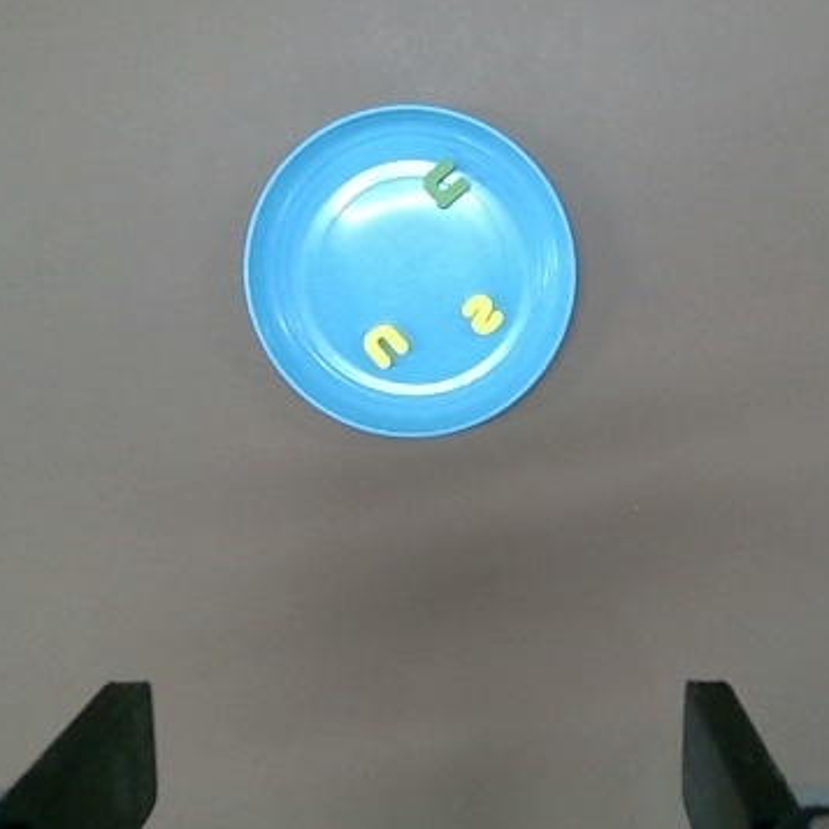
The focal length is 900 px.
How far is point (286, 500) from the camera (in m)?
0.578
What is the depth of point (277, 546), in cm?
58.2
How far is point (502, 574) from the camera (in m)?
0.584
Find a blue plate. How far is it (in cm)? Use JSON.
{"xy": [412, 244], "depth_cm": 55.0}
